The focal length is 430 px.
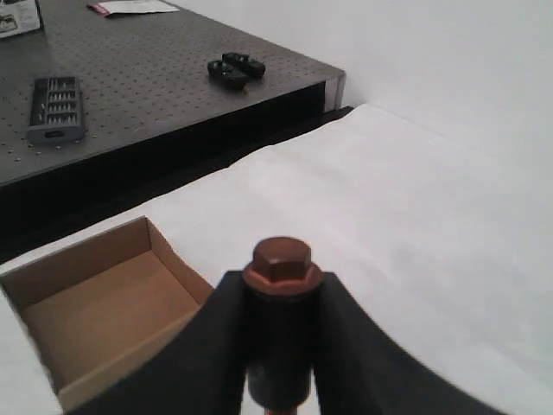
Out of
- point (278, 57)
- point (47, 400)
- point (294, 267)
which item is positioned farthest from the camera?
point (278, 57)

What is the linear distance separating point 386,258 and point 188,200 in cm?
26.5

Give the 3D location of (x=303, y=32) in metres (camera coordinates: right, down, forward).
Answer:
(0.053, -0.314, 0.858)

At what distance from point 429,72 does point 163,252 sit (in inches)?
19.65

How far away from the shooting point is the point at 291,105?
76.0 cm

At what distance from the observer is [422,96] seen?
0.714 meters

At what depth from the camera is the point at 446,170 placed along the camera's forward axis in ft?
2.140

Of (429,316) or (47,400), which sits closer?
(47,400)

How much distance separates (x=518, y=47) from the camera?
1.905 feet

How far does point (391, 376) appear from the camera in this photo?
69mm

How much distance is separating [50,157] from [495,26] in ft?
2.008

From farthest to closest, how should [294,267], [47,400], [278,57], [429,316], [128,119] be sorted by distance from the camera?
[278,57]
[128,119]
[429,316]
[47,400]
[294,267]

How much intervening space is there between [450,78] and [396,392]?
2.247 ft

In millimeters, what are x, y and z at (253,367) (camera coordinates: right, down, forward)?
(-6, 46, 112)

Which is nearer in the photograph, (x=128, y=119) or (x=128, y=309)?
(x=128, y=309)

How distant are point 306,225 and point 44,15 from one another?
906mm

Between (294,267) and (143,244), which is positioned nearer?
(294,267)

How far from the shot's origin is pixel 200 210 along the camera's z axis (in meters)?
0.557

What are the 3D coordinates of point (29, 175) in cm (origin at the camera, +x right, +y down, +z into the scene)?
(-28.9, -1.5, 50.3)

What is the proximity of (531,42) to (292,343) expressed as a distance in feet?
2.010

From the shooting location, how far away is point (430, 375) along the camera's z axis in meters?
0.071

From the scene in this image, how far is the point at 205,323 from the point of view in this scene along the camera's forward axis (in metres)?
0.086

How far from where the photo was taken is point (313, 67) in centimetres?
83.9
